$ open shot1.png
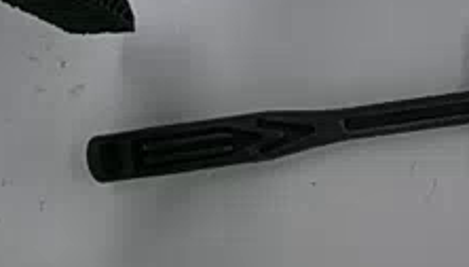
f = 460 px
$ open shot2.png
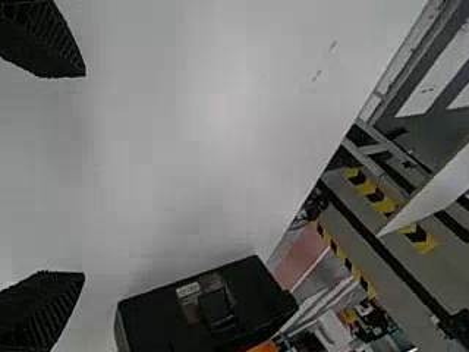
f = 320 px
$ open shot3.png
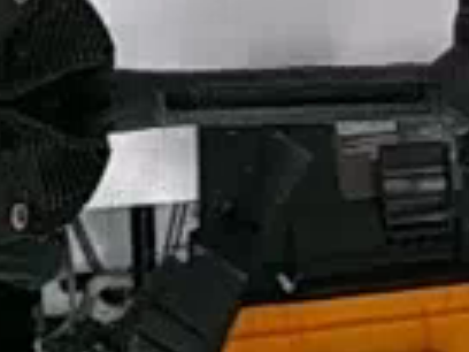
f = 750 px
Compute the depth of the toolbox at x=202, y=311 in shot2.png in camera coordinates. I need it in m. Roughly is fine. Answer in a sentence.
The camera sees the toolbox at x=202, y=311 in shot2.png at a depth of 0.59 m.
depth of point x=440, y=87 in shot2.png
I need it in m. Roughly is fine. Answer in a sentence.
Seen from the camera, point x=440, y=87 in shot2.png lies at a depth of 2.43 m.
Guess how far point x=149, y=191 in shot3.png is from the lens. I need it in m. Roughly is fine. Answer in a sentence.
Measured from the camera, point x=149, y=191 in shot3.png is 0.87 m away.
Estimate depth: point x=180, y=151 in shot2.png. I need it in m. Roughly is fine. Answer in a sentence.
Relative to the camera, point x=180, y=151 in shot2.png sits at a depth of 0.38 m.
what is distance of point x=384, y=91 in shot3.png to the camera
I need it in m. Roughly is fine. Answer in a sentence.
The camera's distance to point x=384, y=91 in shot3.png comes out to 0.18 m.
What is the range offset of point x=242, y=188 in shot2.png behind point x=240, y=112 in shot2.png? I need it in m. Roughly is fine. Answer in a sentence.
Subtracting the depth of point x=240, y=112 in shot2.png from that of point x=242, y=188 in shot2.png gives 0.13 m.
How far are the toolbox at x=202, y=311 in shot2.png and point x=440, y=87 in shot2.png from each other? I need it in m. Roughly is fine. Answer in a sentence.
As the crow flies, the toolbox at x=202, y=311 in shot2.png to point x=440, y=87 in shot2.png is 2.56 m.
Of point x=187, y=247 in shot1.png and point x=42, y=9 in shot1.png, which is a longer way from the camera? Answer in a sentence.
Of point x=187, y=247 in shot1.png and point x=42, y=9 in shot1.png, the one sitting further away is point x=187, y=247 in shot1.png.
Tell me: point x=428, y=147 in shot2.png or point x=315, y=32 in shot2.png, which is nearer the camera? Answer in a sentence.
In the depth comparison of point x=428, y=147 in shot2.png and point x=315, y=32 in shot2.png, the closer one is point x=315, y=32 in shot2.png.
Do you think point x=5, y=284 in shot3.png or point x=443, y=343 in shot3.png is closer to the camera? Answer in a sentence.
Comparing point x=5, y=284 in shot3.png with point x=443, y=343 in shot3.png, the nearer to the camera is point x=443, y=343 in shot3.png.
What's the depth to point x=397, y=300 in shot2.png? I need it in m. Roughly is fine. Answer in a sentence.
From where the picture was taken, point x=397, y=300 in shot2.png is about 2.44 m away.
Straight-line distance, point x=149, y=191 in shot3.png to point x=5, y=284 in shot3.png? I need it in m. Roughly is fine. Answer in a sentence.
The straight-line distance between point x=149, y=191 in shot3.png and point x=5, y=284 in shot3.png is 1.68 m.
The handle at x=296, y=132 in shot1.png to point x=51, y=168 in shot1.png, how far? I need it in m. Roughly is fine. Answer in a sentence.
Taking depth into account, the handle at x=296, y=132 in shot1.png and point x=51, y=168 in shot1.png are 0.11 m apart.
